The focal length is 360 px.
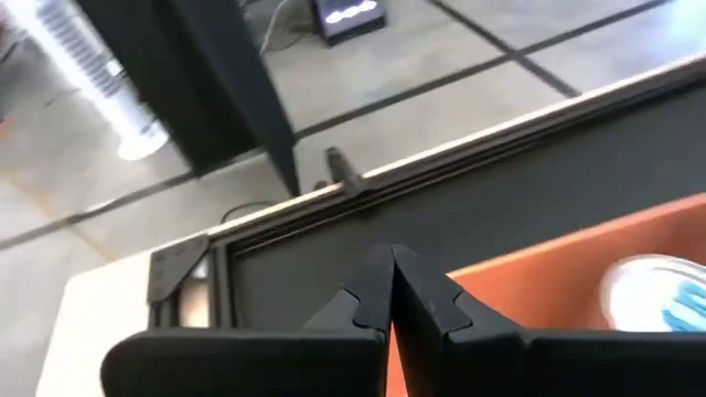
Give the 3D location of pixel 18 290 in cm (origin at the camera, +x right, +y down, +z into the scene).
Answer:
(-140.4, 36.8, 146.8)

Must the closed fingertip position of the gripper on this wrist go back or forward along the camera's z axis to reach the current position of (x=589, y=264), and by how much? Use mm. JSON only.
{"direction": "forward", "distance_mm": 67}

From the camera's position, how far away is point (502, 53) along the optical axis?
2.08 metres

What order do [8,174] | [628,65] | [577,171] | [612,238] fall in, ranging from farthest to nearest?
[8,174], [628,65], [577,171], [612,238]

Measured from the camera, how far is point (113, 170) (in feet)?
6.43

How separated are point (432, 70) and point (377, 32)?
712 mm

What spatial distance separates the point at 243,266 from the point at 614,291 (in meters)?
0.29

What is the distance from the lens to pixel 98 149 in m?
2.15

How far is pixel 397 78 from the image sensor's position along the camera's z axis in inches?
83.86

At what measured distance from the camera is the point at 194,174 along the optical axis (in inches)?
67.79

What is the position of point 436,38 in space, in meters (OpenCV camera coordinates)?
(0.532, -1.094, 2.371)

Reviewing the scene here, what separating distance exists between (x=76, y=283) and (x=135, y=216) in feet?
4.96

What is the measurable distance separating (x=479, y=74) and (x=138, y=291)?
2.05 metres

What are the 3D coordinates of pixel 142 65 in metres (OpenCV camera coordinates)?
(-0.758, -0.484, 1.254)

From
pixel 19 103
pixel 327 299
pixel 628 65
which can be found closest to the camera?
pixel 327 299

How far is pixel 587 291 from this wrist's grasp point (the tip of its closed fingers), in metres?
0.14

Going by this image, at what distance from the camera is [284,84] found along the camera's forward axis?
2.33 m

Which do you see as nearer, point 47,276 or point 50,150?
point 47,276

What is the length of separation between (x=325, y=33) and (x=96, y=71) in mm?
1442

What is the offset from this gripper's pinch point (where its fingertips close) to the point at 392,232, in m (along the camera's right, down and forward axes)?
(0.024, 0.010, 0.234)

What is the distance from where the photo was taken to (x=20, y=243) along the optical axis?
1692 mm

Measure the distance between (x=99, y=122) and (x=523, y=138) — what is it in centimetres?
279.8

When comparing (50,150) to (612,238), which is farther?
(50,150)

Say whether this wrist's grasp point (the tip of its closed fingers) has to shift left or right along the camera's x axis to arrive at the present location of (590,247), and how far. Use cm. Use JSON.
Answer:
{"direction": "right", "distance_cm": 10.4}

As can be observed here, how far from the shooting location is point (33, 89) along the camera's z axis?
115.27 inches

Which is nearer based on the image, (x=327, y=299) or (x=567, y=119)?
(x=327, y=299)

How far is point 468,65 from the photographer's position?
206.9 cm
